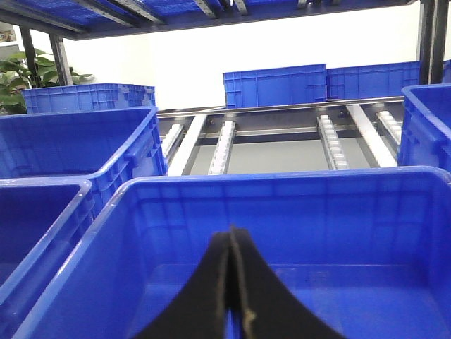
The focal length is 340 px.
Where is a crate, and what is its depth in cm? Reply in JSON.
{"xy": [301, 84], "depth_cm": 131.2}
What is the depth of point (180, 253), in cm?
53.2
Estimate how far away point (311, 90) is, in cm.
131.8
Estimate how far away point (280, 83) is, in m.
1.316
